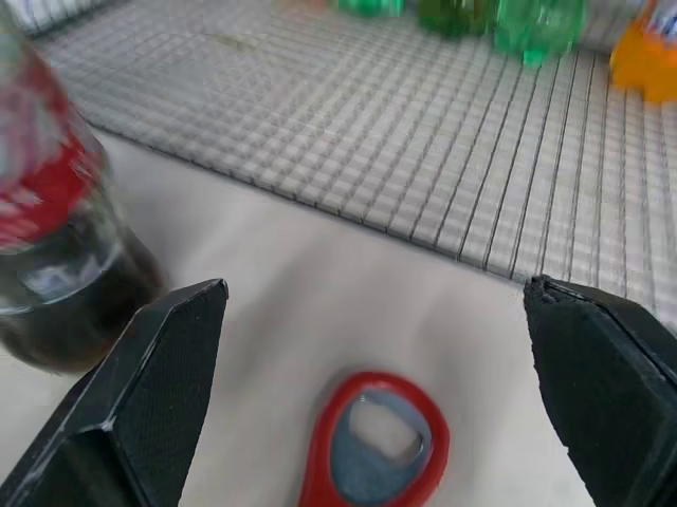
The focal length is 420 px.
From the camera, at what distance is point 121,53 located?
0.919ft

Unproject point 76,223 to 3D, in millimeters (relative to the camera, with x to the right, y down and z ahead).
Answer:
(-70, -8, 114)

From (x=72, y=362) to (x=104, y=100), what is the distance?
17.6 cm

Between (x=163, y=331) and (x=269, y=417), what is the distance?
0.087m

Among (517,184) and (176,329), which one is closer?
(176,329)

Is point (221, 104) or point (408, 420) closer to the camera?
point (408, 420)

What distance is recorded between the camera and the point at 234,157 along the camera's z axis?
0.229 m

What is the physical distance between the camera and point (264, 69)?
285 millimetres

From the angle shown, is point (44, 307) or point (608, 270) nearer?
point (44, 307)

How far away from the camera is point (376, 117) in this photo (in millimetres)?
262

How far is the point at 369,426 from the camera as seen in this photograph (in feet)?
0.477

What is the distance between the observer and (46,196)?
0.103 m

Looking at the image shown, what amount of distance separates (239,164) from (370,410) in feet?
0.476

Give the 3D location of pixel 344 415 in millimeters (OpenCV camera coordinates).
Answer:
(4, 57, 147)

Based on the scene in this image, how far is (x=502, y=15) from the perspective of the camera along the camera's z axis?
0.304m

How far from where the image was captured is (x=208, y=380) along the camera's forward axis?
8.8 cm

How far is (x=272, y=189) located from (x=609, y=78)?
28.1cm
